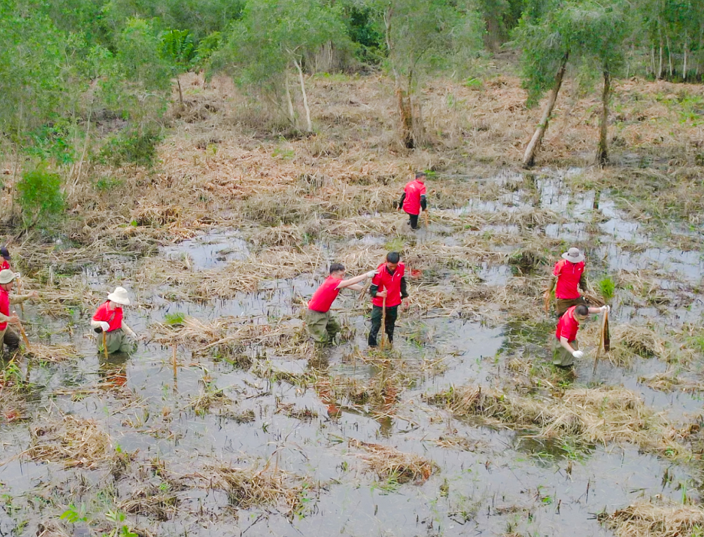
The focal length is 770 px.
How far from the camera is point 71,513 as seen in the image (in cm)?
575

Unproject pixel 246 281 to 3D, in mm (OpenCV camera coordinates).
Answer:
(-1879, 236, 13695)

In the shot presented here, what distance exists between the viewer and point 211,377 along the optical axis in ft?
33.5

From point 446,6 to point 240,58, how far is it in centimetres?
728

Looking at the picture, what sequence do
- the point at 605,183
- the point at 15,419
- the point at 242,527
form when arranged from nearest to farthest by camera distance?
1. the point at 242,527
2. the point at 15,419
3. the point at 605,183

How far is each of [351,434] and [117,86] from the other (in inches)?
483

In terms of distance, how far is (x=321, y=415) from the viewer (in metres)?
9.39

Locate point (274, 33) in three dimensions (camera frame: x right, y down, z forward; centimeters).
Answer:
(-244, -743, 2439)

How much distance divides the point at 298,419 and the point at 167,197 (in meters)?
10.3

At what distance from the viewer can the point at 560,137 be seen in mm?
25156

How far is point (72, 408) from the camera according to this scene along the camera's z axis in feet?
30.8

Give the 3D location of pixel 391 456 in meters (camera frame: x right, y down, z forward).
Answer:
(0.43, 2.02, 8.31)

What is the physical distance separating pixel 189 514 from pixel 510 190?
48.5 feet

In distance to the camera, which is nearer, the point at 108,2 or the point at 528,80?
the point at 528,80

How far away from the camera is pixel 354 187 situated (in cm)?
1953

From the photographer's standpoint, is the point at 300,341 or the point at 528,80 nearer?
the point at 300,341

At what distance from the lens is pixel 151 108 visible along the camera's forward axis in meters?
18.7

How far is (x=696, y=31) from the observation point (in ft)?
107

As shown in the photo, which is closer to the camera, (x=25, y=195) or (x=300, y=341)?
(x=300, y=341)

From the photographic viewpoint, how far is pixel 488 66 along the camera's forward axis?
34.5 metres

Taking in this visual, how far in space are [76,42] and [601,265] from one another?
1259 centimetres

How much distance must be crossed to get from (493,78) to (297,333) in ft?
89.5

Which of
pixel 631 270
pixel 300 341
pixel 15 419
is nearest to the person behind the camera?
pixel 15 419
